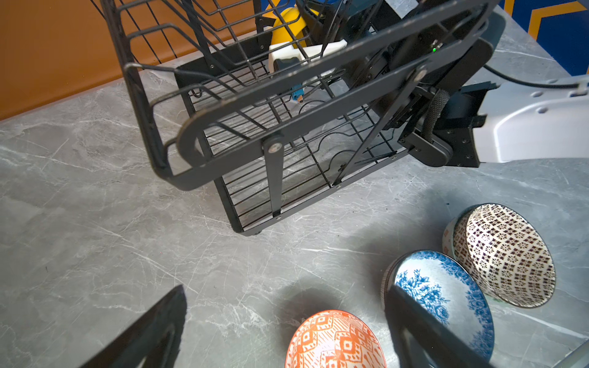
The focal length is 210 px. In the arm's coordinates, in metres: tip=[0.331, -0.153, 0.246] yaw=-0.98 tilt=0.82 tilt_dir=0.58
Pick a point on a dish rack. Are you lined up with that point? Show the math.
Dish rack: at (281, 150)
Where the gripper would land if lowered straight down: (283, 272)
Error right in the image ≈ -0.003 m
Error up in the image ≈ 0.075 m
Image right, in the arm's axes = (cos(yaw), sin(yaw)) = (cos(-0.98), sin(-0.98)) = (0.557, -0.830)
Image up, in the arm's axes = (-sin(yaw), cos(yaw)) = (0.830, 0.557)
Move = error right * image right + error up * image up = -0.003 * (0.557, -0.830) + 0.075 * (0.830, 0.557) = (0.061, 0.044) m
Goal = tip + move = (0.331, -0.153) + (0.061, 0.044) = (0.392, -0.109) m
Distance to move = sqrt(0.061^2 + 0.044^2) = 0.075 m
Lined up (within 0.02 m)? 0.075 >= 0.02, so no
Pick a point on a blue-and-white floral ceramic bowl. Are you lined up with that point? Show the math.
Blue-and-white floral ceramic bowl: at (430, 276)
Where the gripper would land if lowered straight down: (283, 272)
Error right in the image ≈ 0.201 m
Error up in the image ≈ -0.005 m
Image right, in the arm's axes = (cos(yaw), sin(yaw)) = (cos(-0.98), sin(-0.98)) = (0.557, -0.830)
Image up, in the arm's axes = (-sin(yaw), cos(yaw)) = (0.830, 0.557)
Move = error right * image right + error up * image up = 0.201 * (0.557, -0.830) + (-0.005) * (0.830, 0.557) = (0.108, -0.170) m
Goal = tip + move = (0.331, -0.153) + (0.108, -0.170) = (0.439, -0.323) m
Distance to move = sqrt(0.108^2 + (-0.170)^2) = 0.201 m
Lined up (within 0.02 m)? 0.201 >= 0.02, so no
